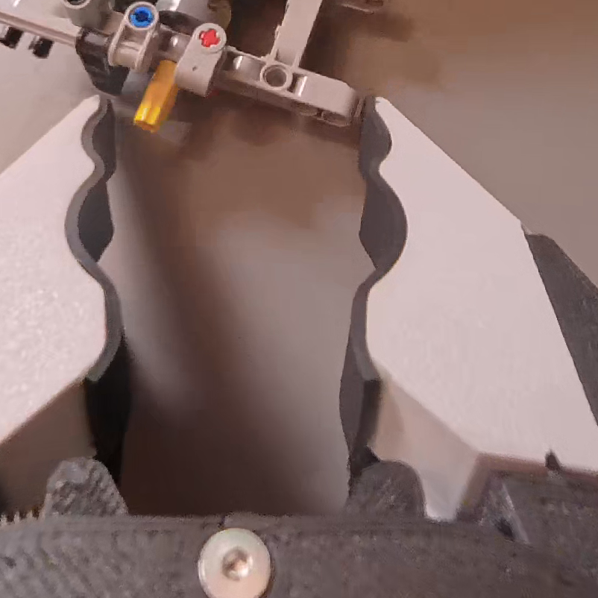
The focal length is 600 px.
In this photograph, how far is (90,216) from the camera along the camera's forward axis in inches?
3.86

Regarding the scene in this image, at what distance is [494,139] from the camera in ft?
0.501

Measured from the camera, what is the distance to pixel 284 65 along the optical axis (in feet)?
0.426

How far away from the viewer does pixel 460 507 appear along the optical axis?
2.95 inches

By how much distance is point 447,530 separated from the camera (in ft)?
0.200

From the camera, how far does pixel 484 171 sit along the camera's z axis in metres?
0.152

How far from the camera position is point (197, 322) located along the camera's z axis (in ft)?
0.478

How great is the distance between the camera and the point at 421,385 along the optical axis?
7.6 centimetres

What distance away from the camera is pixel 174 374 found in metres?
0.145
